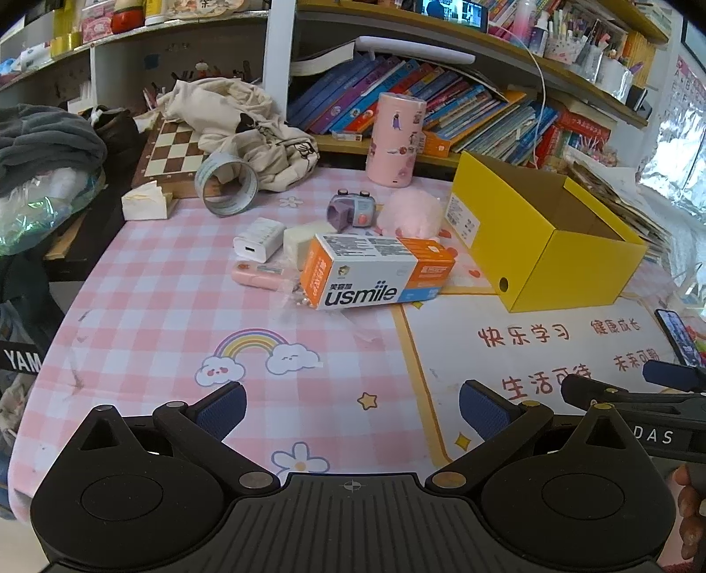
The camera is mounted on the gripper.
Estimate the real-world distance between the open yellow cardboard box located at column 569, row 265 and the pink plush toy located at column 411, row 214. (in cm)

19.8 cm

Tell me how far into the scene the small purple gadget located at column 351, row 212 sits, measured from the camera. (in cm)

42.2 cm

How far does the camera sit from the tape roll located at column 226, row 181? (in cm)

45.2 cm

